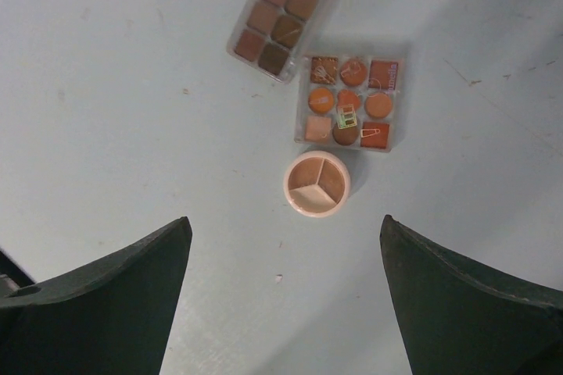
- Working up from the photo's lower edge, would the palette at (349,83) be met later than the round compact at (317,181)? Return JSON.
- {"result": "yes"}
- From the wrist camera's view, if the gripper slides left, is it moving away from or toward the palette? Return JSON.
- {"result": "away from"}
